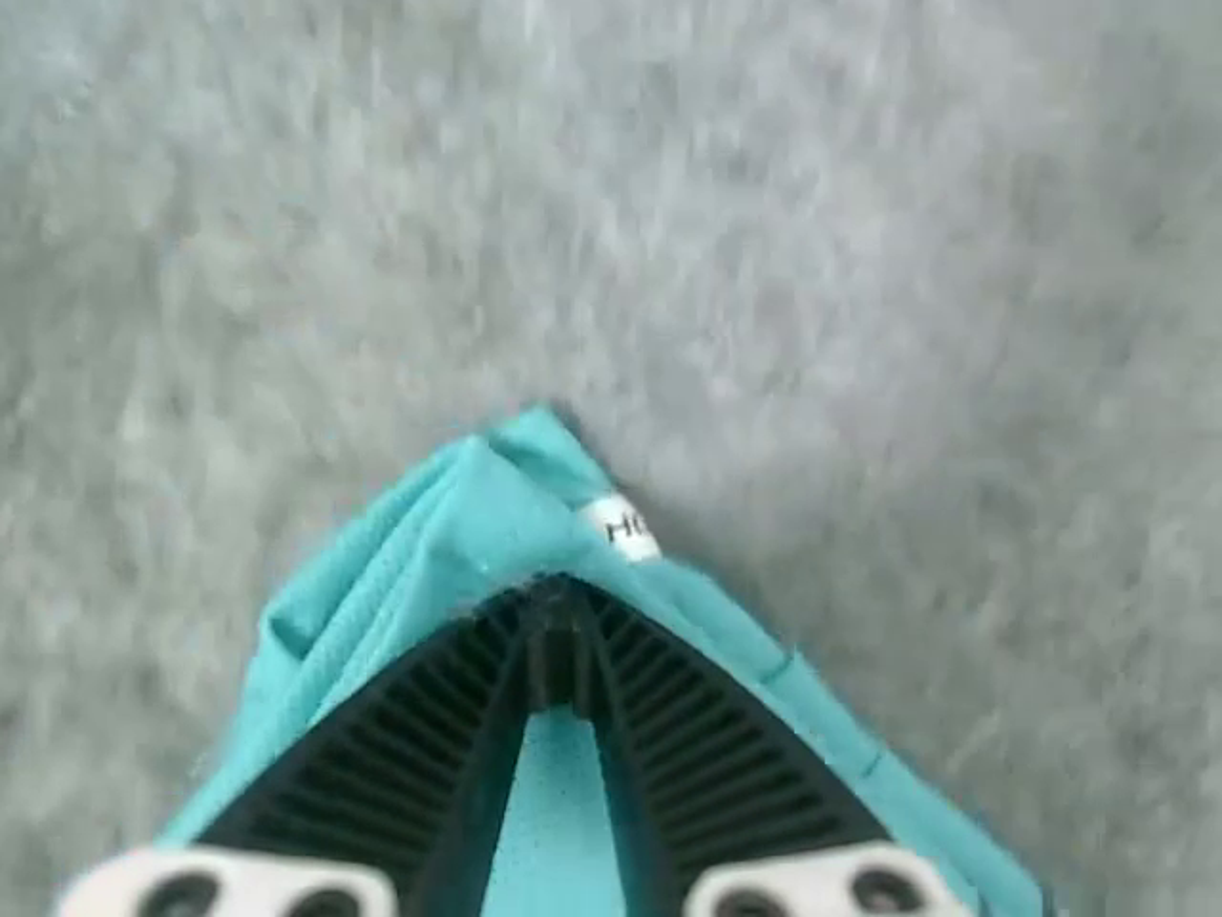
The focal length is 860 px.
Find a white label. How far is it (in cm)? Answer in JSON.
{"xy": [621, 526], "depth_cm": 11.7}
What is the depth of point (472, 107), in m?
0.111
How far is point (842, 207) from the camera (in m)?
0.118
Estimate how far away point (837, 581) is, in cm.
12.9
